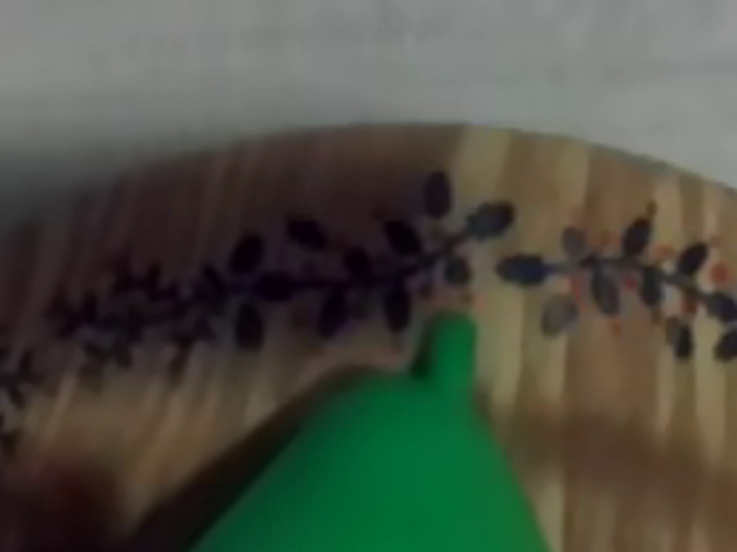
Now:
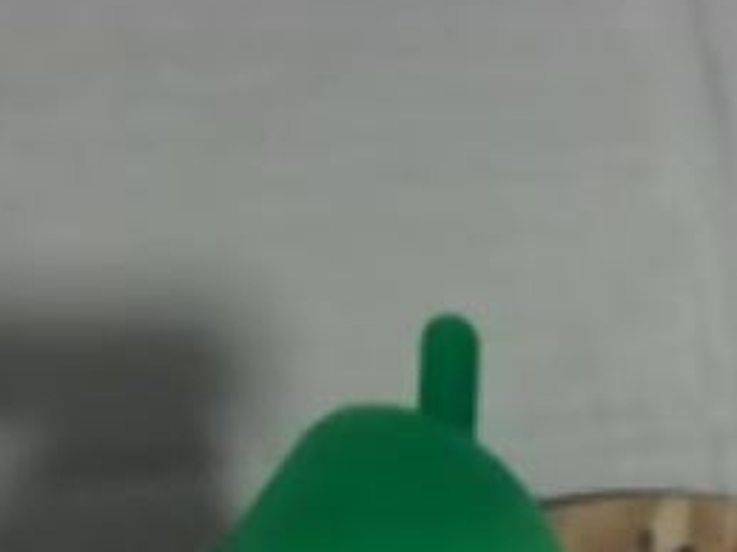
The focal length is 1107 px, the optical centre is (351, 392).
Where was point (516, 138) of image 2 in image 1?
out of view
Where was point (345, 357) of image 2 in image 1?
out of view
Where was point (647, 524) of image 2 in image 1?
[438, 170]
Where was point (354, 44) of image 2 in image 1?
out of view
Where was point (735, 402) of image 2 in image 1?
[590, 26]
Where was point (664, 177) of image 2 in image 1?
out of view
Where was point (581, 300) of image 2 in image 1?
out of view
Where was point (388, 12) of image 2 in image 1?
out of view
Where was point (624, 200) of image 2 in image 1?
out of view
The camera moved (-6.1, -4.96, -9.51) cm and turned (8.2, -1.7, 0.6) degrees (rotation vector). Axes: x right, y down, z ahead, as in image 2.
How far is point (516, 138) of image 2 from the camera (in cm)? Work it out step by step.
Same point in image 1: out of view, so can't triangulate
Depth: about 33.1 cm
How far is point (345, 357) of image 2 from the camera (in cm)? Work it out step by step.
Same point in image 1: out of view, so can't triangulate
Depth: about 30.8 cm
